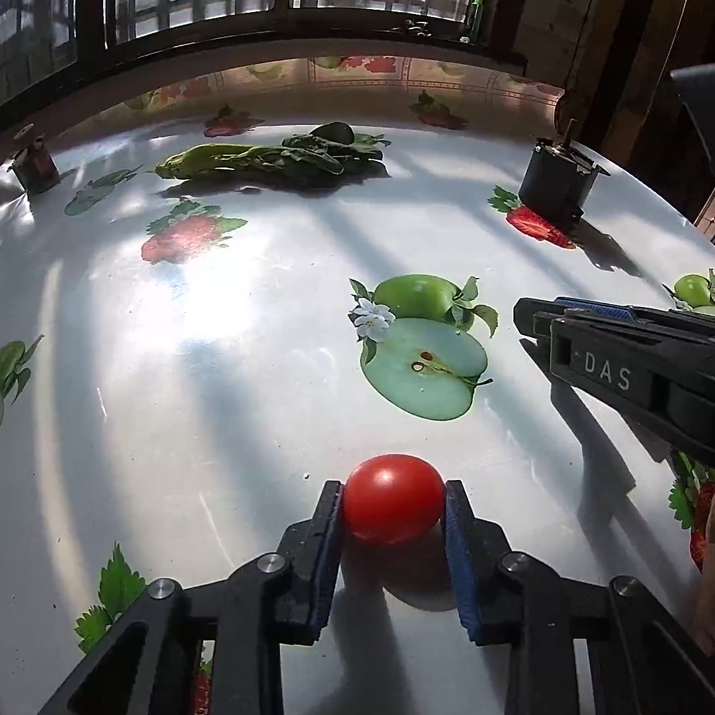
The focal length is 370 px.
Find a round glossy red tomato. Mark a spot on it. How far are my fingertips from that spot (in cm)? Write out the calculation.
Where the fingertips would meet: pixel (393, 490), depth: about 13.1 cm
Round glossy red tomato: pixel (393, 500), depth: about 10.6 cm
Ahead = object depth - fingertip depth = 10.6 - 13.1 = -2.5 cm
Right of the fingertips: about 0.0 cm
Down from the fingertips: about -0.4 cm
Straight-line distance = sqrt(ahead^2 + right^2 + down^2) = sqrt((-2.5)^2 + 0.0^2 + (-0.4)^2) = 2.5 cm
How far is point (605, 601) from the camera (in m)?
0.064
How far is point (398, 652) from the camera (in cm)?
10.3
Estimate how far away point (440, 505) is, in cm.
11.3
